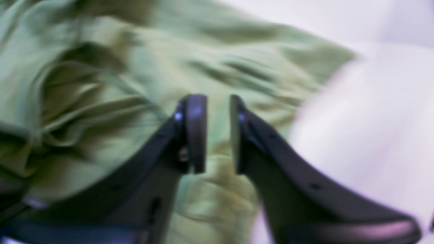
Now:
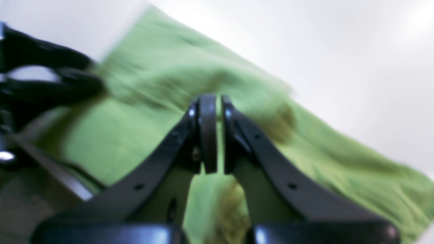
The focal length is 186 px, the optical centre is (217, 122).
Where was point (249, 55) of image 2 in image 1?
out of view
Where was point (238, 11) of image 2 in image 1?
out of view
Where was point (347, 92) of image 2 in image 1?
out of view
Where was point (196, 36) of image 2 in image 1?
out of view
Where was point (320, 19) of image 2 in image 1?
out of view
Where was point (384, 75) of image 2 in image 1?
out of view
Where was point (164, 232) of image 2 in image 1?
on the gripper
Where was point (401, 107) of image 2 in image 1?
out of view
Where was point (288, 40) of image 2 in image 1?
out of view
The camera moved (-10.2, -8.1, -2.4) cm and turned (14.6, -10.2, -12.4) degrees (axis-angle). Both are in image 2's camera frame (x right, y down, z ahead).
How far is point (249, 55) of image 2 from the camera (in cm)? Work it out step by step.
Match in image 1: out of view, so can't triangulate
Estimated depth ≈ 23.5 cm
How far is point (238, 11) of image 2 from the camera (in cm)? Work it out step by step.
Match in image 1: out of view, so can't triangulate
Estimated depth ≈ 24.6 cm
